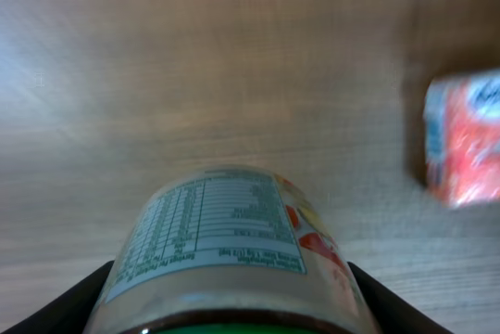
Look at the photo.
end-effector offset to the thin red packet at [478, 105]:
Right by 0.130 m; up by 0.035 m; forward by 0.085 m
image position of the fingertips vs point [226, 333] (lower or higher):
Higher
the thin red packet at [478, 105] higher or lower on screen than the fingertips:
Higher
